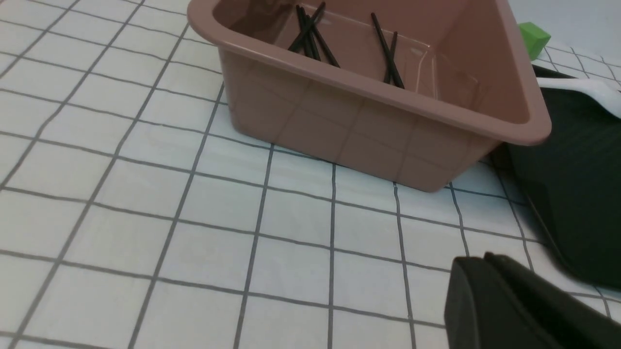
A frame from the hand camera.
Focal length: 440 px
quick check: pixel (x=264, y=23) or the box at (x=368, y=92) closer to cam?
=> The box at (x=368, y=92)
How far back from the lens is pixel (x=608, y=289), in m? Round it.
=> 0.31 m
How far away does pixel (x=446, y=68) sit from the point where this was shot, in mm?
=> 447 mm
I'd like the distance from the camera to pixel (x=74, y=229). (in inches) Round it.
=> 9 in
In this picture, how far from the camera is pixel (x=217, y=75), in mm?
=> 368 mm
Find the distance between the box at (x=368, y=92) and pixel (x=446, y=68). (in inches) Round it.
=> 9 in
